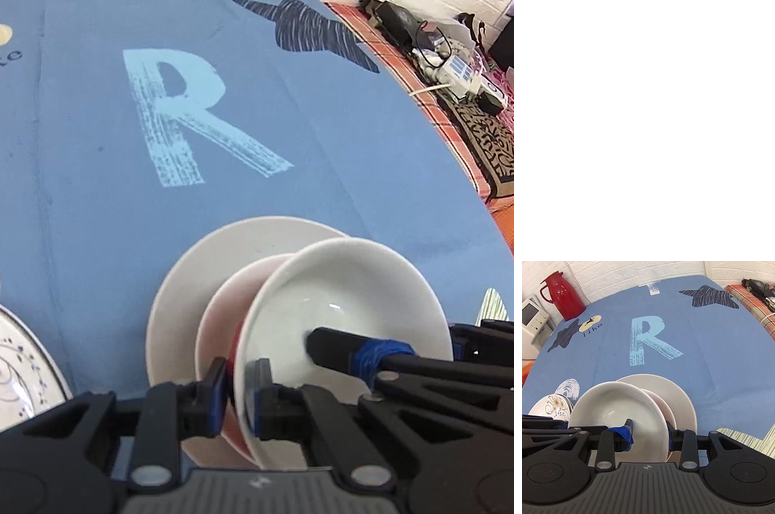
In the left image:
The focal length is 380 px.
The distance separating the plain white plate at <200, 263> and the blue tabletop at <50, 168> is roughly 16.6 centimeters.
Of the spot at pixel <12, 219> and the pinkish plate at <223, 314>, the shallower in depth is the pinkish plate at <223, 314>.
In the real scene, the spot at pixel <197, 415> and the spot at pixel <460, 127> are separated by 73.0 centimeters, point to point.
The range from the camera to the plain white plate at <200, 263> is 18.7 centimeters.
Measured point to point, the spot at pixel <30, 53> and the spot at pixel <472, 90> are 85.0 centimeters apart.
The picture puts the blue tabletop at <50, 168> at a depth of 25.5 centimeters.
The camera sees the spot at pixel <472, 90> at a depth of 69.9 centimeters.
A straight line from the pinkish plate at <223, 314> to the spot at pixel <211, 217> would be 12.4 centimeters long.
